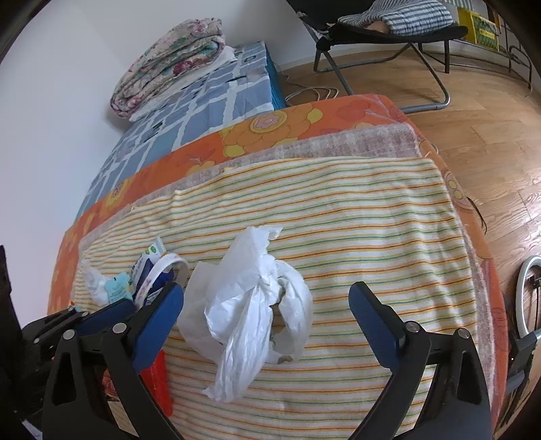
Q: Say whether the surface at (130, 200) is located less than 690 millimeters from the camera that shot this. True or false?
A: true
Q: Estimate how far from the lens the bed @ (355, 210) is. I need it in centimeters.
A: ~16.2 centimeters
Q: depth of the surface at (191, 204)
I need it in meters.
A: ~0.238 meters
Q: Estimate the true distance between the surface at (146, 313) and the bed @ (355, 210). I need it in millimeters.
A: ~163 millimeters
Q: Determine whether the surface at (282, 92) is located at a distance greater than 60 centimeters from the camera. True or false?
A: true
